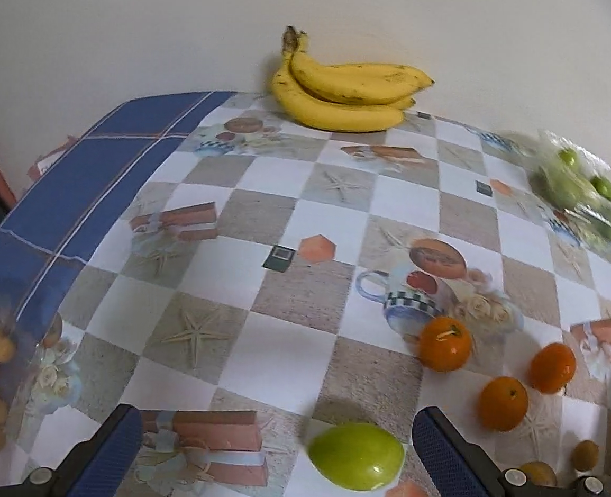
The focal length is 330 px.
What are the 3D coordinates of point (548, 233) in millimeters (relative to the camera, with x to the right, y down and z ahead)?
(269, -32, 288)

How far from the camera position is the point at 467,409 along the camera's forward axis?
0.598 ft

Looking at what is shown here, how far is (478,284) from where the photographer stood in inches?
9.70

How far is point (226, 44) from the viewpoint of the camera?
443 mm

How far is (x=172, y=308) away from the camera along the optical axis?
0.23 meters

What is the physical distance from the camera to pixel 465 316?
0.746 feet

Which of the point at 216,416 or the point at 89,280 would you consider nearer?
the point at 216,416

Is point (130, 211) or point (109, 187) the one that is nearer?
point (130, 211)

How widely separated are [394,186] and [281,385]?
0.728 ft

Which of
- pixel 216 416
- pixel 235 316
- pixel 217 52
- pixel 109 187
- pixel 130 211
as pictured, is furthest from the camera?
pixel 217 52

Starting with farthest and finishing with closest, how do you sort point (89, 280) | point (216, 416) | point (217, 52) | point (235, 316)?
point (217, 52), point (89, 280), point (235, 316), point (216, 416)

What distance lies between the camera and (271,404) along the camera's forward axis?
0.620ft

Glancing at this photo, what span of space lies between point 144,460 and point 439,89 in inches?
21.38

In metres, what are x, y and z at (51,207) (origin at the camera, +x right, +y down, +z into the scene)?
(-0.333, -0.073, 0.338)

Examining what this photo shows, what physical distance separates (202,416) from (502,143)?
50.4 cm

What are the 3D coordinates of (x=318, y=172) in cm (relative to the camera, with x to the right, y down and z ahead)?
(1.4, -7.9, 33.3)

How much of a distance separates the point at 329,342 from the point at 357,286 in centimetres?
5.1

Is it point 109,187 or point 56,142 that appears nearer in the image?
point 109,187

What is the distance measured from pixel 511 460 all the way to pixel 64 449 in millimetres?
328

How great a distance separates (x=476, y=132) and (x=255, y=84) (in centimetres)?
34.7

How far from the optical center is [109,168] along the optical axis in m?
0.38

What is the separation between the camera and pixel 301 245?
0.27 metres

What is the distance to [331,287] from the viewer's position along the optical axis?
24.5 centimetres
